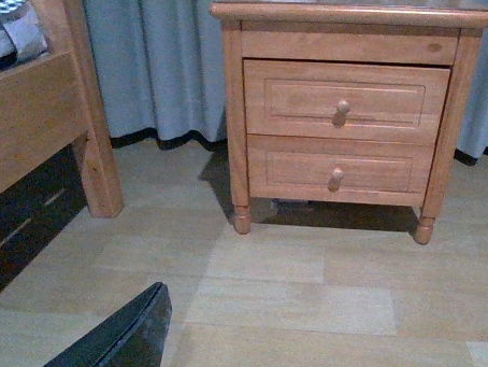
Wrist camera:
Question: What's the drawer near (293, 98)'s width? Use a full sentence.
Answer: Side to side, the width of the drawer near (293, 98) is about 13.5 centimetres.

Question: what length is the drawer near (293, 98)
Use a full sentence.
Answer: Tip to tip, the drawer near (293, 98) measures about 36.3 centimetres.

